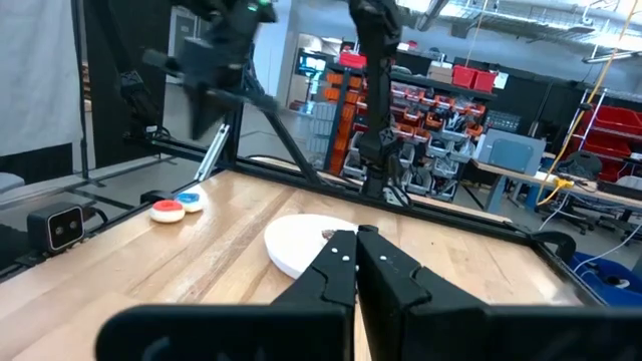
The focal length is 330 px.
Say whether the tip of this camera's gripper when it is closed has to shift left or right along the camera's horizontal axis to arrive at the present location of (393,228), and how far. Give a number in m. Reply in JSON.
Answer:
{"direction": "right", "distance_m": 0.136}

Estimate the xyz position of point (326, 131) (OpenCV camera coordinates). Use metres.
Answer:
(0.037, -0.426, 2.789)

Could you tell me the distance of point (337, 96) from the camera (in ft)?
8.74

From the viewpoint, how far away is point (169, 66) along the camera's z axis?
42.3 cm

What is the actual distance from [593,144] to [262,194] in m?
4.29

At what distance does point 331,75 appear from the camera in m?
2.71

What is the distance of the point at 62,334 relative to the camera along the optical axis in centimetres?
28.3

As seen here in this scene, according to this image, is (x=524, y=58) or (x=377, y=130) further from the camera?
(x=524, y=58)

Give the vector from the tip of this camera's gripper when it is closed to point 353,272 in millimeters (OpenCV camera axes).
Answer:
(-4, 2, -37)

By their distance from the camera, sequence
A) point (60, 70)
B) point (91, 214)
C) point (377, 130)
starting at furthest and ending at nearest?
point (60, 70) > point (377, 130) > point (91, 214)

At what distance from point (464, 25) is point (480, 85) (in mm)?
2447

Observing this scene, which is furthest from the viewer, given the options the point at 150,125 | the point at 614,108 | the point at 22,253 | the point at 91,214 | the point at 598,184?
the point at 614,108

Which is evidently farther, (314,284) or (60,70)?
(60,70)

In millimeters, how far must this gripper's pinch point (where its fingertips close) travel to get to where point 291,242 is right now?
412

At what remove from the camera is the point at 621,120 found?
136.68 inches

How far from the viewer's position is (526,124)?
3605 mm

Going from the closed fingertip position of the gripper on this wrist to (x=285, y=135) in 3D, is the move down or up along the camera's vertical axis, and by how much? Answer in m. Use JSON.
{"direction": "up", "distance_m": 0.119}

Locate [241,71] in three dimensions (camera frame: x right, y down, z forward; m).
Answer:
(-0.107, -0.145, 0.429)

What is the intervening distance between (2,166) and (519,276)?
2414 mm

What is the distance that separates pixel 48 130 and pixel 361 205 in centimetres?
210.3

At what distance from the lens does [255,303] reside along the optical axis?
37.0 centimetres

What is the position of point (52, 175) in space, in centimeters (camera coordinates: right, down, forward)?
(-169.4, -3.5, 202.2)

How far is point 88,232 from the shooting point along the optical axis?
16.51 inches

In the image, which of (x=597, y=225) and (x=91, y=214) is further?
(x=597, y=225)

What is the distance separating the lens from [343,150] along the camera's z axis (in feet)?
9.04

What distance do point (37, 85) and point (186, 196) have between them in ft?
6.26

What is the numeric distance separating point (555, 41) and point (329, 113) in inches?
118.76
